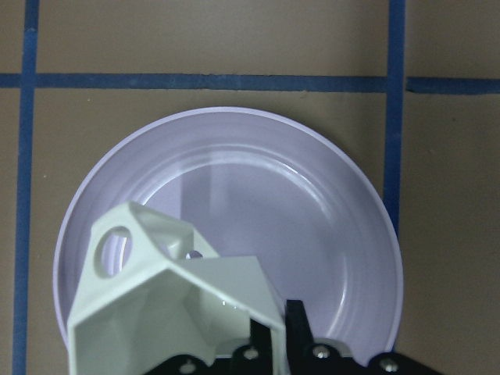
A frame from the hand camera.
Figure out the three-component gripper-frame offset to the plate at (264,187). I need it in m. left by 0.005 metres; up by 0.052 metres; forward by 0.068 metres
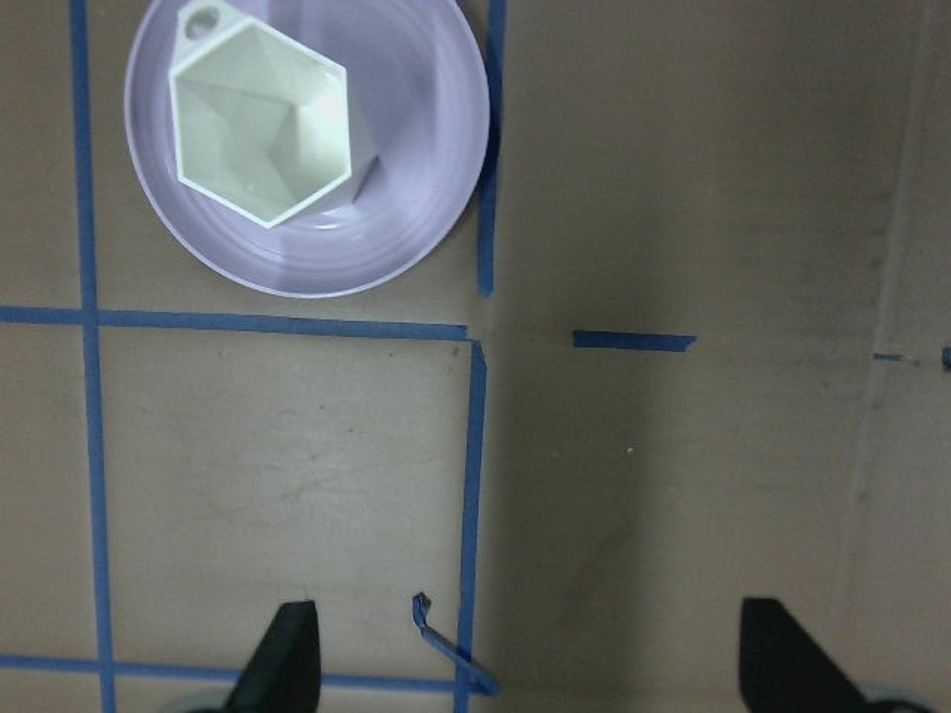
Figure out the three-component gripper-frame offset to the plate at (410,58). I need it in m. left by 0.051 metres; up by 0.201 metres; forward by 0.247 metres
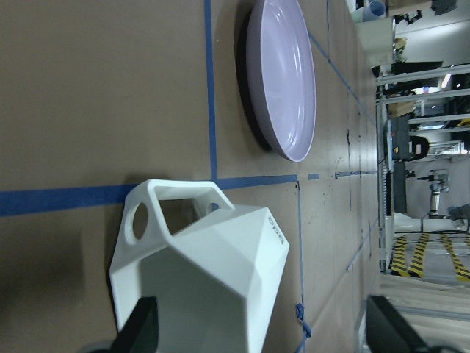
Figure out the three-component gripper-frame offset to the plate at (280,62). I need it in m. right by 0.041 metres; up by 0.172 metres; forward by 0.279 metres
